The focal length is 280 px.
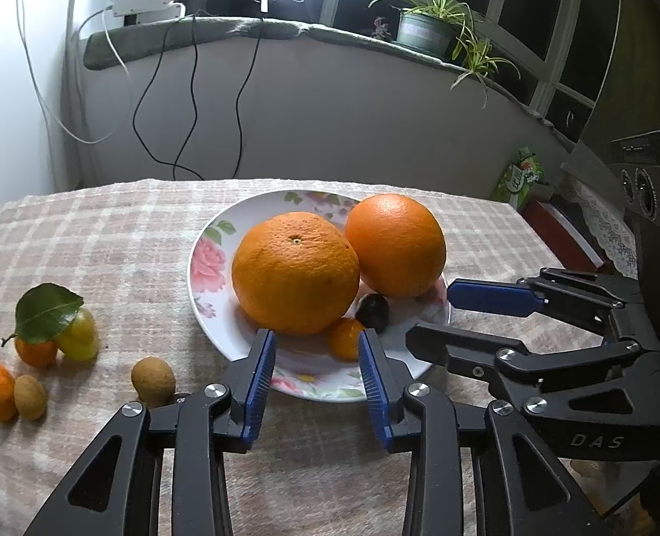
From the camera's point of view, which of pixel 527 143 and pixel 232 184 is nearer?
pixel 232 184

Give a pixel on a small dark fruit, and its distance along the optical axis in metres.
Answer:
(372, 312), 0.173 metres

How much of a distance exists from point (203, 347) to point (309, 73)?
509 mm

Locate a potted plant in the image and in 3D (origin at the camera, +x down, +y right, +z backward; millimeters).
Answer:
(424, 33), at (-536, 226, -460)

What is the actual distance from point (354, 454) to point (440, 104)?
0.69 metres

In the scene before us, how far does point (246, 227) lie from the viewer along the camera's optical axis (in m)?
0.21

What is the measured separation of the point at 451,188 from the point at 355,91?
16.92 inches

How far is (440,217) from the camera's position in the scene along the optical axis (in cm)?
33.2

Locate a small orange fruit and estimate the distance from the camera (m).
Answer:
(344, 339), 0.156 m

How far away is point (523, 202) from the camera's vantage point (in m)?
0.73

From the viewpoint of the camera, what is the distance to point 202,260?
166mm

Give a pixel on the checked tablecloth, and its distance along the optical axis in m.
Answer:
[105,243], 0.189 m

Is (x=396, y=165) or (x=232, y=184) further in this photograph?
(x=396, y=165)

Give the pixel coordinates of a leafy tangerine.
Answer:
(36, 349)

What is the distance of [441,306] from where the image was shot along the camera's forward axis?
18.3cm

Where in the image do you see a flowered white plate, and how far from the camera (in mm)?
(205, 275), 160 mm

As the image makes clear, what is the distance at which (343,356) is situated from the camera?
15.6 centimetres

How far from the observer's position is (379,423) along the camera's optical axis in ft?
0.25

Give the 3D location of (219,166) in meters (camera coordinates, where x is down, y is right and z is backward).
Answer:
(-0.213, -0.229, -0.537)

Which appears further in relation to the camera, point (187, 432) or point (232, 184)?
point (232, 184)

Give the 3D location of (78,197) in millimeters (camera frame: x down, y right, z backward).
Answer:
(-77, -276, -214)

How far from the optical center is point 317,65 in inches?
17.21

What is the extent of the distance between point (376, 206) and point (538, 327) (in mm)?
218
